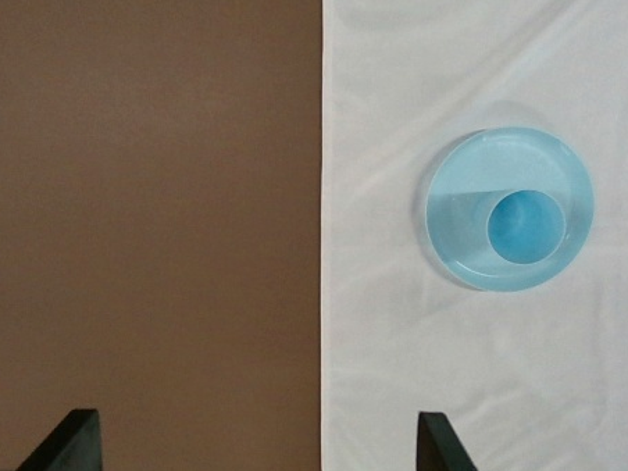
Query: Can I get the width of the blue plate at (x=468, y=186)?
Result: 195 mm
Query: what depth is the cup at (x=523, y=221) at
Result: 603 mm
